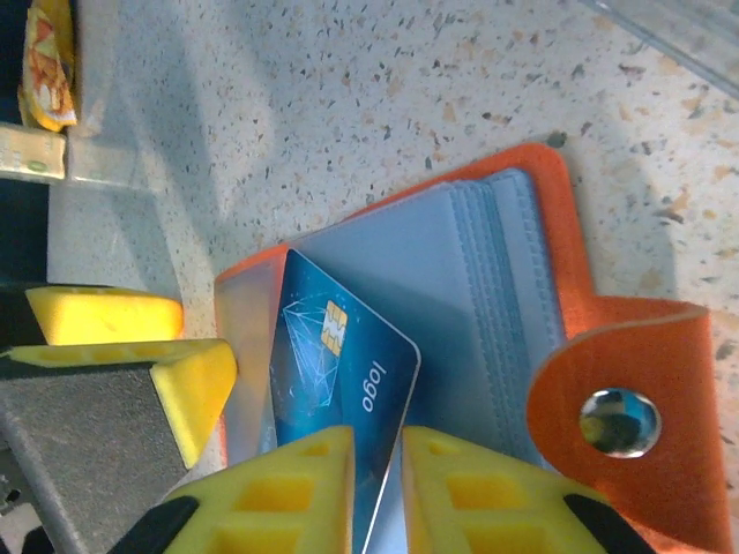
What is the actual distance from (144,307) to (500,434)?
178mm

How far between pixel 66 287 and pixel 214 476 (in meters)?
0.172

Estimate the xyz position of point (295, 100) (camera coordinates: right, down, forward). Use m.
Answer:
(-0.025, -0.059, 0.148)

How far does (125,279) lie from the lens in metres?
0.283

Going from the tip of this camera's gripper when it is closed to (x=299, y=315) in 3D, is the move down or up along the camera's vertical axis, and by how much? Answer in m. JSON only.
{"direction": "up", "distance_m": 0.026}

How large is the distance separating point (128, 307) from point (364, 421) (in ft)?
0.496

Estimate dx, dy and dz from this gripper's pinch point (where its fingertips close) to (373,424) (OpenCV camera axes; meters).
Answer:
(-0.001, -0.004, 0.003)

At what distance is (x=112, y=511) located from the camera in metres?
0.120

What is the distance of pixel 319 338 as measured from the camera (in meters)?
0.113

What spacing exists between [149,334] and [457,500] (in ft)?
0.594

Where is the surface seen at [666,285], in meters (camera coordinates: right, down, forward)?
(0.047, 0.001, 0.072)

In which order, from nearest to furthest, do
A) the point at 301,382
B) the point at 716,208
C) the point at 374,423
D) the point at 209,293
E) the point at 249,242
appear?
the point at 716,208 < the point at 374,423 < the point at 301,382 < the point at 249,242 < the point at 209,293

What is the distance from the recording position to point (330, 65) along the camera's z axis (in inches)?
5.28

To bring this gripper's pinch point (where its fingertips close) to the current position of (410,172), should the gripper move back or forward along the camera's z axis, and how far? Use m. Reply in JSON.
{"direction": "forward", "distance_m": 0.018}

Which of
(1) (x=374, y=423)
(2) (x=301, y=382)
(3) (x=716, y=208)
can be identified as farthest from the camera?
(2) (x=301, y=382)

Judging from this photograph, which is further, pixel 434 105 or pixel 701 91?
pixel 434 105

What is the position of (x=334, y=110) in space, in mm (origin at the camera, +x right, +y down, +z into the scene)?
(-11, -50, 133)

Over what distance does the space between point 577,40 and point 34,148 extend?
46.3cm

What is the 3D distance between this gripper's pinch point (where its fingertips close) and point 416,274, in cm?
3.7

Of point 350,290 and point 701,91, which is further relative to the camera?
point 350,290

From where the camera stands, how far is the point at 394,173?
115mm

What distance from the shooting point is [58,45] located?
0.367 m

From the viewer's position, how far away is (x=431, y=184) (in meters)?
0.107

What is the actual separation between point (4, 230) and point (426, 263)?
24.36 inches

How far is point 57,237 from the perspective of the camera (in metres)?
0.453

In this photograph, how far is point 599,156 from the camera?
0.259ft

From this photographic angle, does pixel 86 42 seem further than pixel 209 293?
Yes
